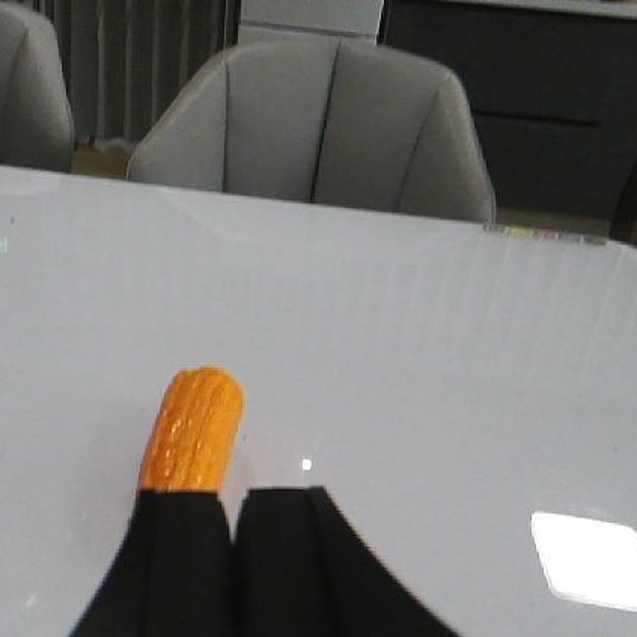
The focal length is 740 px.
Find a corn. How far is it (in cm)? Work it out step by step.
Pixel: (192, 428)
Endpoints: (157, 421), (234, 445)
Size in pixels = sqrt((234 - 157)^2 + (445 - 421)^2) = 81 px
Actual size: about 4.3 cm
Distance = focal length * actual size / size in pixels = 740 * 4.3 / 81 = 39.3 cm
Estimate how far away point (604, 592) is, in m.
0.360
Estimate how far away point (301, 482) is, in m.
0.417
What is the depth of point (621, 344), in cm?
61.8
